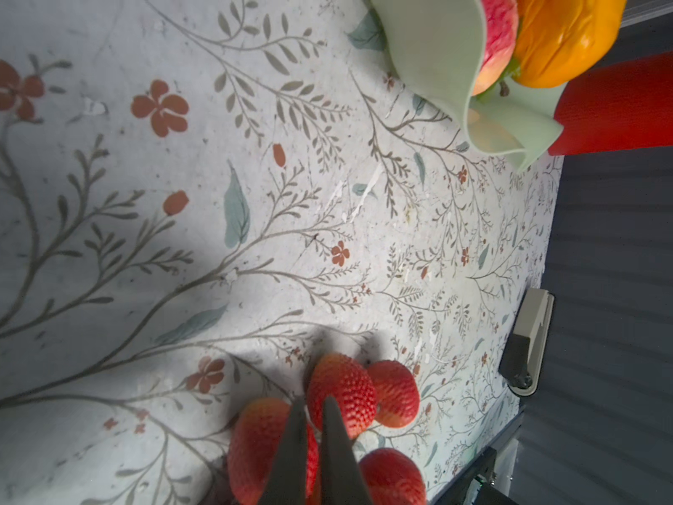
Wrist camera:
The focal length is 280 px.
The range from the camera to the spot at 260,68 is 115 millimeters.
Looking at the spot at 486,210 and the spot at 452,225, the camera sits closer to the spot at 452,225.
The spot at 606,290 sits 558 millimeters from the camera.
The distance from the camera to the spot at 120,115 is 83 millimeters.
Looking through the camera, the spot at 245,85 is about 111 millimeters away.
Relative to the camera, the spot at 197,57 sits at a depth of 97 millimeters.
The segment joining the spot at 120,115 and the spot at 197,57 has a length of 34 millimeters.
The distance separating the spot at 606,290 and the spot at 260,68 is roughly 694 millimeters.
